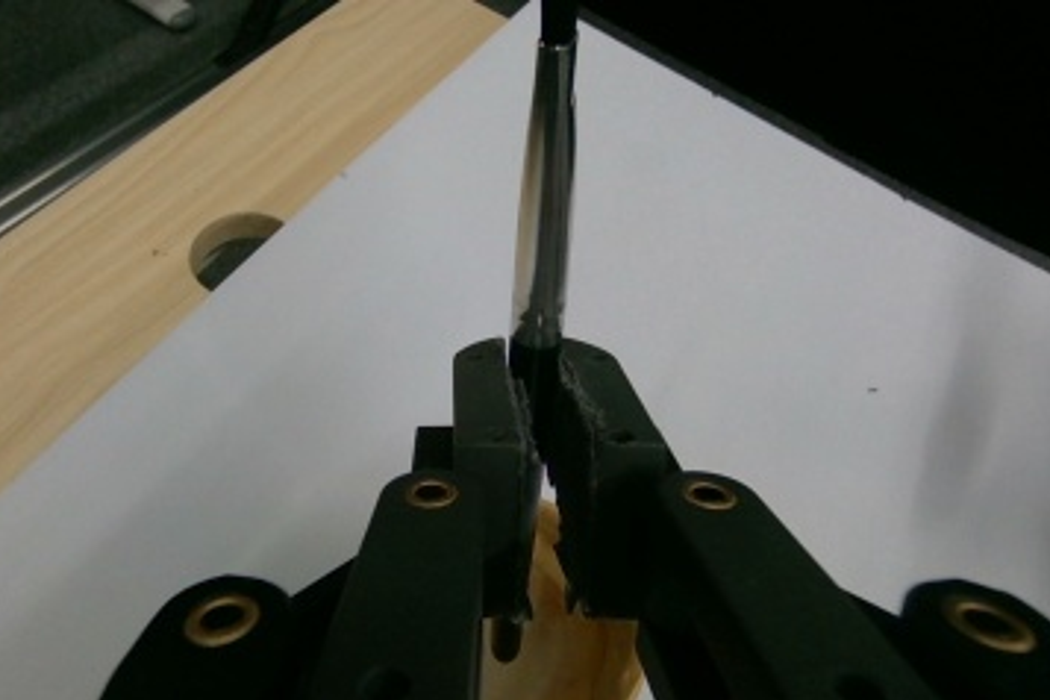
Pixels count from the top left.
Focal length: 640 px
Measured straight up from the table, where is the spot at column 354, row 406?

Its height is 0.0 inches.

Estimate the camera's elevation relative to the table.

It's 8.9 inches up.

